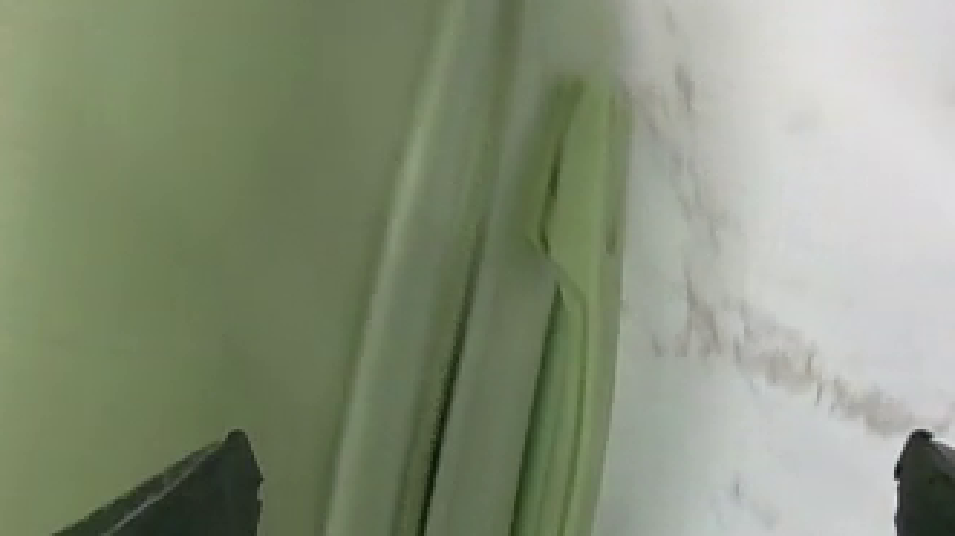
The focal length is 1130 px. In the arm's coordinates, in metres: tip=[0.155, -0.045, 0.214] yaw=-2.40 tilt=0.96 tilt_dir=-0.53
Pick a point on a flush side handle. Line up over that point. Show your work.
Flush side handle: pixel (535, 456)
Going straight down, the gripper lands at: (844, 404)
Offset right in the picture ≈ -0.078 m
Offset up in the picture ≈ -0.014 m
Picture right, in the arm's axes = (cos(yaw), sin(yaw)) = (cos(-2.40), sin(-2.40)) = (-0.737, -0.675)
Picture up, in the arm's axes = (-sin(yaw), cos(yaw)) = (0.675, -0.737)
Move = offset right * picture right + offset up * picture up = -0.078 * (-0.737, -0.675) + (-0.014) * (0.675, -0.737) = (0.048, 0.063) m
Goal = tip + move = (0.155, -0.045) + (0.048, 0.063) = (0.203, 0.018) m
Distance to move = sqrt(0.048^2 + 0.063^2) = 0.079 m
Already lined up (within 0.02 m)? 0.079 >= 0.02, so no
